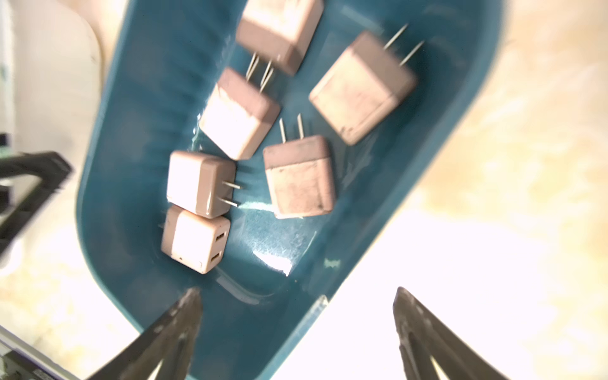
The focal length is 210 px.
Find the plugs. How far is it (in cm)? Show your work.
Location: (299, 180)
Edges: (265, 171), (331, 162)
Size in the image = sqrt((331 - 265)^2 + (171 - 162)^2) = 67 px
Actual size: about 4.3 cm
Distance from the camera = focal length * actual size / size in the image = 210 * 4.3 / 67 = 13.5 cm
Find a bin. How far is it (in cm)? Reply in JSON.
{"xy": [131, 164], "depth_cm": 15.9}
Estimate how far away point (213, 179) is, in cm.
15.8
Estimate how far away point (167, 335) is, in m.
0.072
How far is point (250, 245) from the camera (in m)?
0.181
